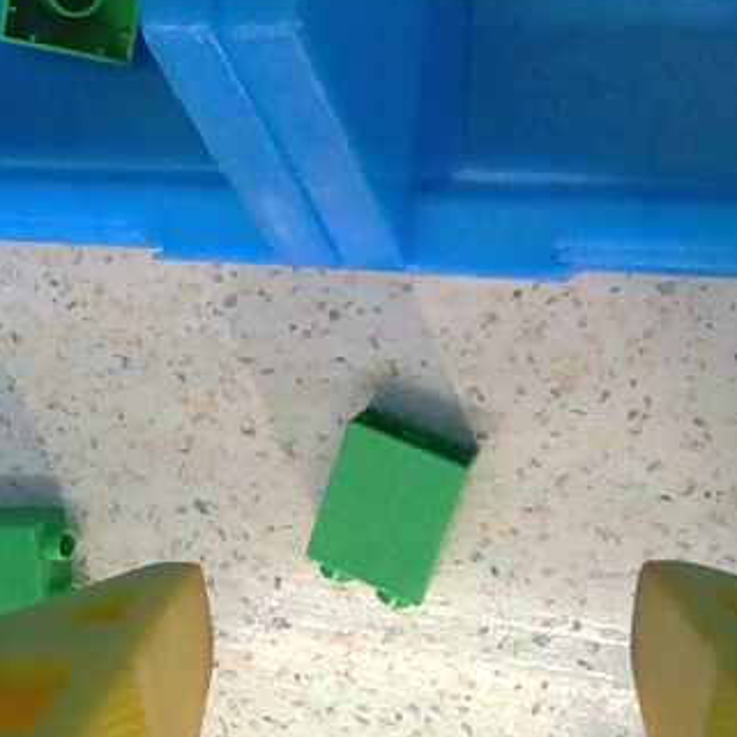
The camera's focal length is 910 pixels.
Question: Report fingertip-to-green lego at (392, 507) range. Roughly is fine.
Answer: 127 millimetres

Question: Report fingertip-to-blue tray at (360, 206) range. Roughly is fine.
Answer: 73 millimetres

